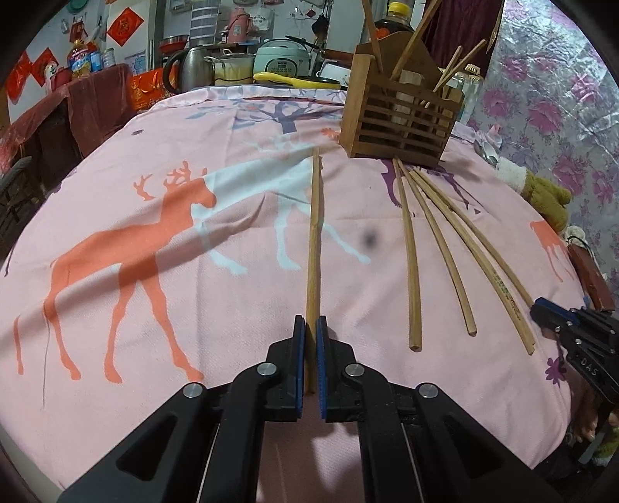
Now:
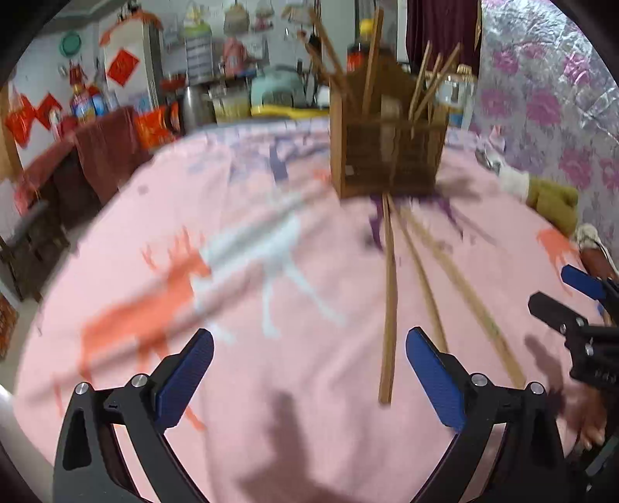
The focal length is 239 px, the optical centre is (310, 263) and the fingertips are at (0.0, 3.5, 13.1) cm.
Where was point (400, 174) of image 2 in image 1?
[411, 142]
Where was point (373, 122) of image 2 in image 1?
[396, 87]
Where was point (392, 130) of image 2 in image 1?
[411, 99]
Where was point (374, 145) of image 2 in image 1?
[390, 110]
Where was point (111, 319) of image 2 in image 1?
[91, 250]
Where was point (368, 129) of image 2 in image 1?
[388, 93]
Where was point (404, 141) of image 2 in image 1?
[418, 111]
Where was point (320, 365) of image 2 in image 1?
[343, 301]
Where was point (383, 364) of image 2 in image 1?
[411, 309]
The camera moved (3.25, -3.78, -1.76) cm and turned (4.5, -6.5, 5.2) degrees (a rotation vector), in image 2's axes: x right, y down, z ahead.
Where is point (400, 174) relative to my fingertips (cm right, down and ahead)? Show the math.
In image 1: (411, 142)
Lens distortion: too large to triangulate
Depth ≈ 28.1 cm
Right of the camera ≈ 11.8 cm
Down from the camera ≈ -11.6 cm
From the fingertips = (right, down, depth) - fingertips = (11.8, -11.6, 28.1) - (0.0, 3.5, 13.1) = (11.8, -15.1, 15.0) cm
Between the fingers? no
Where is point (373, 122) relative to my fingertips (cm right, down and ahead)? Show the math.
In image 1: (396, 87)
Lens distortion: too large to triangulate
Depth ≈ 22.9 cm
Right of the camera ≈ 7.1 cm
Down from the camera ≈ -16.0 cm
From the fingertips = (right, down, depth) - fingertips = (7.1, -16.0, 22.9) - (0.0, 3.5, 13.1) = (7.1, -19.5, 9.8) cm
Between the fingers? no
